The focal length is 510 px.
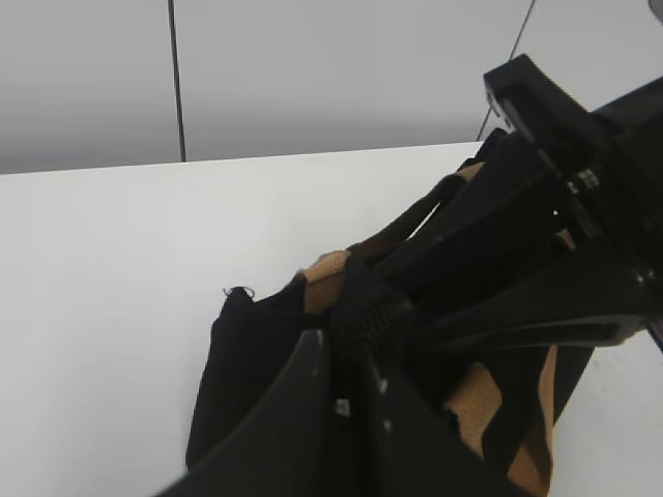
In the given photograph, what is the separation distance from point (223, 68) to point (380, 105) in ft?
0.612

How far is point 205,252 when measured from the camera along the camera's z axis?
1.504 feet

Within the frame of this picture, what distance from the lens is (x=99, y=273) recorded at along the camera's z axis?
43.2cm

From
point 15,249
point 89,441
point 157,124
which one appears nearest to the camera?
point 89,441

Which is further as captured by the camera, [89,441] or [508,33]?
[508,33]

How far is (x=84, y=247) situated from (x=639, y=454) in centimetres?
46.9

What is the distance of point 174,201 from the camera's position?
502 millimetres

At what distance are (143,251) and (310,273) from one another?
283 mm

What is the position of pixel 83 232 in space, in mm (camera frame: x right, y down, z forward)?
(-228, -1, 464)

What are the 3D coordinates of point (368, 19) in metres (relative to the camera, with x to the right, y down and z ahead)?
(0.034, -0.218, 0.520)

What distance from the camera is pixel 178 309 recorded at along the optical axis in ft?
1.361

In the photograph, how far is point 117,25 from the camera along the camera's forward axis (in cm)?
46.9

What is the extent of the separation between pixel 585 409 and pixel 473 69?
0.384m

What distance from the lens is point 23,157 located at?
55.2cm

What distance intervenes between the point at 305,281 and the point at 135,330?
237mm

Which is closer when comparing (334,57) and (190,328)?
(190,328)

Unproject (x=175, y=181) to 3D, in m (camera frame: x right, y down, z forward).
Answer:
(-0.163, -0.053, 0.522)

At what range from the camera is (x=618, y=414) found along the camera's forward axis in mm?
385

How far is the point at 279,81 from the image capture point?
55.1 cm

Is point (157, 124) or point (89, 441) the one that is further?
point (157, 124)

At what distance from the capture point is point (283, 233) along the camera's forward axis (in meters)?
0.481

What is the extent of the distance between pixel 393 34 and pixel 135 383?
0.415m

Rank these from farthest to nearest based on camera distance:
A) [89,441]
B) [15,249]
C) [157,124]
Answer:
[157,124]
[15,249]
[89,441]
